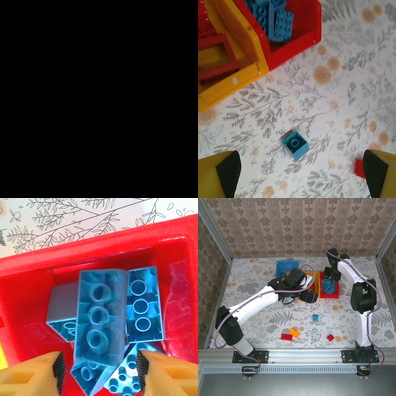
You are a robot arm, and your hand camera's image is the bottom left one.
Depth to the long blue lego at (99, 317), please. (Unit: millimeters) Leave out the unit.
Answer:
111
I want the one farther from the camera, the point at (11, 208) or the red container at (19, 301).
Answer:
point at (11, 208)
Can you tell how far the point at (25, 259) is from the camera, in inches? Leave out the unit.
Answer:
3.3
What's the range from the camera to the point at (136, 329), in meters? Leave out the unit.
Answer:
0.139
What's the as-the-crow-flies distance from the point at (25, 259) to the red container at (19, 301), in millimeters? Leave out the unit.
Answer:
35
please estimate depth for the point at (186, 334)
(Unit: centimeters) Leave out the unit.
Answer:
9.5
